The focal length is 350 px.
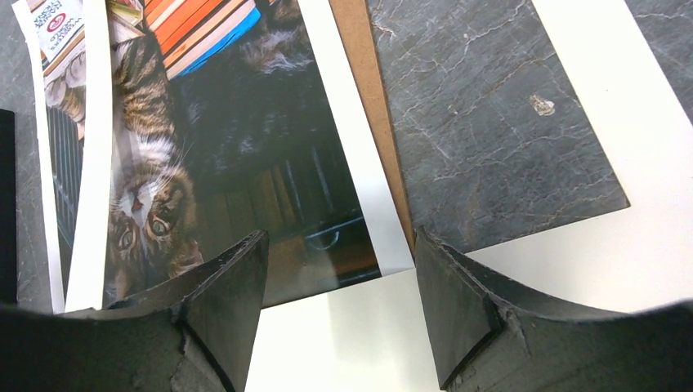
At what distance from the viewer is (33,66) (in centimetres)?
32.6

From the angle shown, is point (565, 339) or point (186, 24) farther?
point (186, 24)

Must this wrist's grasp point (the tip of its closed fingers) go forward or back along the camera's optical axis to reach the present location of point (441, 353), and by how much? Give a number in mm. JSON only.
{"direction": "back", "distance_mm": 41}

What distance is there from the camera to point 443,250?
114 mm

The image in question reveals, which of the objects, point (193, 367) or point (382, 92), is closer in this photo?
point (193, 367)

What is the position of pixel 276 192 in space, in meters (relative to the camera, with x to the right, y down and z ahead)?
(-0.036, -0.003, 0.187)

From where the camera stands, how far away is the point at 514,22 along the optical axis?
0.142 meters

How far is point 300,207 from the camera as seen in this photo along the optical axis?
18.0cm

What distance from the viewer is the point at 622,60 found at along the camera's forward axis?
12.5 cm

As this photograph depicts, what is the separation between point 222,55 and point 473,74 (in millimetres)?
149

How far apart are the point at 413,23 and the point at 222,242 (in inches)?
5.97

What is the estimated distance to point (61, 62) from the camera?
303 mm

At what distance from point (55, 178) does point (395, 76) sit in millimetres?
296

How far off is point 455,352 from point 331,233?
0.088m

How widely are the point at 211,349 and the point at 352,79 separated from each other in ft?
0.440

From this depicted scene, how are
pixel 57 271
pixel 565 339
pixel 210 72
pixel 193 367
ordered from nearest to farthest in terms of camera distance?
pixel 565 339 < pixel 193 367 < pixel 210 72 < pixel 57 271

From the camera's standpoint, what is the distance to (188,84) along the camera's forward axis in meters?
0.226

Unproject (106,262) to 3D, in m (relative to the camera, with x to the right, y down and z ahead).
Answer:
(-0.170, 0.047, 0.250)

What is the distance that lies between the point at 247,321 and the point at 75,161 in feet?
0.845

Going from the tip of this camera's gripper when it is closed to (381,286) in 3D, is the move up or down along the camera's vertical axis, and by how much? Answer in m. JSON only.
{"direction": "down", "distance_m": 0.023}

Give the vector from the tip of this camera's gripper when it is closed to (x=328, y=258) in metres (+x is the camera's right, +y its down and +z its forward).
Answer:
(-0.006, 0.013, 0.021)

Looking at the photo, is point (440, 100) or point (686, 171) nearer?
point (686, 171)

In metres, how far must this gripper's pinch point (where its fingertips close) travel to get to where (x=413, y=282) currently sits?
0.036

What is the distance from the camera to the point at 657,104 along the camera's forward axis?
0.392 ft

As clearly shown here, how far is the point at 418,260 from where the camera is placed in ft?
0.453

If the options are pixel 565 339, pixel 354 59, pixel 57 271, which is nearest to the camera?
pixel 565 339

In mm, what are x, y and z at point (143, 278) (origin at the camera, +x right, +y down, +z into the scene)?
(-132, 53, 230)
